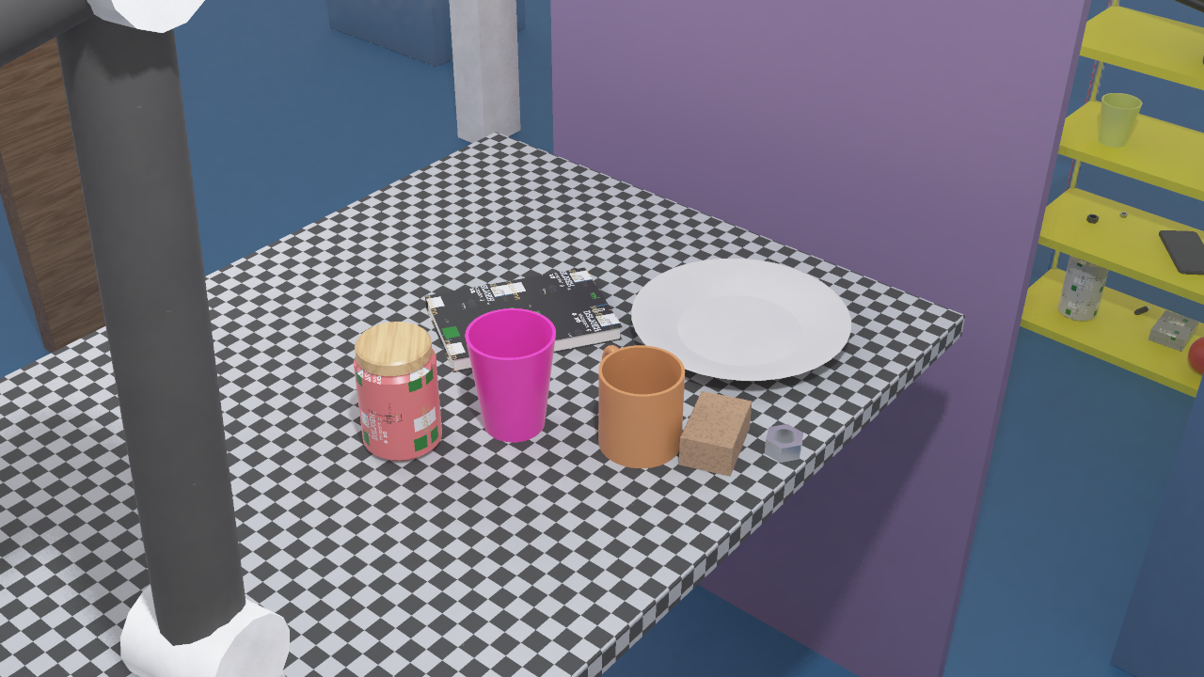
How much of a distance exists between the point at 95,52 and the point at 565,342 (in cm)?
74.1

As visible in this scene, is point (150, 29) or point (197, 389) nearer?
point (150, 29)

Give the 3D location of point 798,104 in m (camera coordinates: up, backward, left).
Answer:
(0.279, -1.596, -0.234)

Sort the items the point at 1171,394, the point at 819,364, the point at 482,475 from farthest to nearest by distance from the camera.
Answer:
the point at 1171,394, the point at 819,364, the point at 482,475

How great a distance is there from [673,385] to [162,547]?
0.531 meters

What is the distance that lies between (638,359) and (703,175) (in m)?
0.569

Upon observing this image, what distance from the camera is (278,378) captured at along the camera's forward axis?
1323 millimetres

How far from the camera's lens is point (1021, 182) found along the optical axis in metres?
1.451

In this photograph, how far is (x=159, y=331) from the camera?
0.751 m

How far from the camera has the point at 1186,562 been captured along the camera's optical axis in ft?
6.039

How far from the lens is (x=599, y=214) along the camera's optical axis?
159.3 cm

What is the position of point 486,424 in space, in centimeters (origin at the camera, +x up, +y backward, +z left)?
(-8.0, -124.5, 10.7)

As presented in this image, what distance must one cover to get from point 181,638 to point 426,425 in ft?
1.223

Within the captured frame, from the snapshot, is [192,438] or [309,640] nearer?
[192,438]

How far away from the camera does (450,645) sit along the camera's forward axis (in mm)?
1039

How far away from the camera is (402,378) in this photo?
1.166m

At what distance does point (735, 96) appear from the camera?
5.420 feet

